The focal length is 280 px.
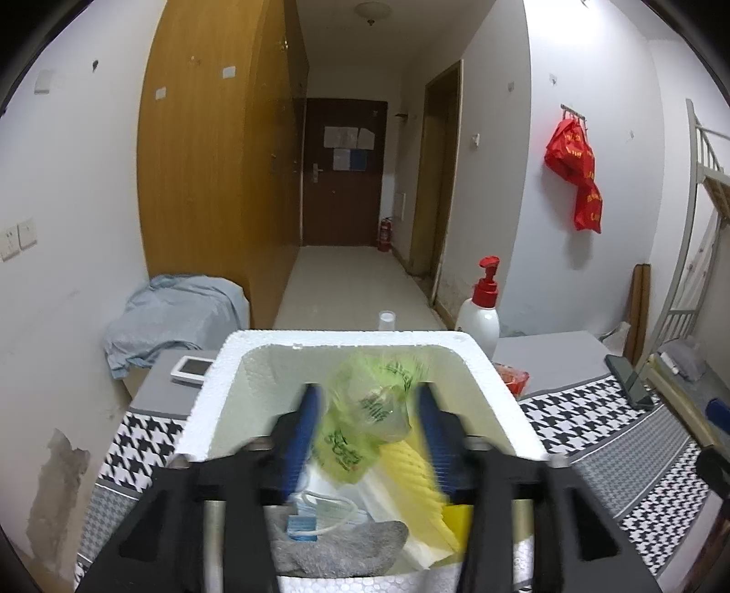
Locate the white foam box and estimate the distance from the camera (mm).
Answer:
[214, 387], 138 mm

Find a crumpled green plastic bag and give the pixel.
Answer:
[365,410]

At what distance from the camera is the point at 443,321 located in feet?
6.864

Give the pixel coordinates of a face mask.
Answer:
[319, 511]

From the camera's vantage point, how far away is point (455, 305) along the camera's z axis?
75.21 inches

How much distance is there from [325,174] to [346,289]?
5.941 feet

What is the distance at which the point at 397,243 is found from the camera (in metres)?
3.386

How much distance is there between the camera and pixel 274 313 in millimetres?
1927

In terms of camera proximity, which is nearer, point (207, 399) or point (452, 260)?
point (207, 399)

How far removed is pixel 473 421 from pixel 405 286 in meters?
2.577

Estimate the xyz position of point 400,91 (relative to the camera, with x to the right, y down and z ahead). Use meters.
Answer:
(0.440, -2.961, 2.779)

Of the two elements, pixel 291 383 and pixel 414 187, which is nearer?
pixel 291 383

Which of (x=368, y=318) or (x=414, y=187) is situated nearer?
(x=368, y=318)

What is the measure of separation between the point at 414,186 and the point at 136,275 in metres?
2.541

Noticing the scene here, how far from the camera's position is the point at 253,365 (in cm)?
17.7

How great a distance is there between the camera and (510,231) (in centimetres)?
123.9

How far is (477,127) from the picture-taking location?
137.1 centimetres

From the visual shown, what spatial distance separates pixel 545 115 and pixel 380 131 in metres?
2.714

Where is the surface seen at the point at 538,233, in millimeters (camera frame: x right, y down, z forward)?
(868, -426, 1191)

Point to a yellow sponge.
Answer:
(419, 474)

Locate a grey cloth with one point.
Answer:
(337, 547)

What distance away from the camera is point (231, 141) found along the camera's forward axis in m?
0.920
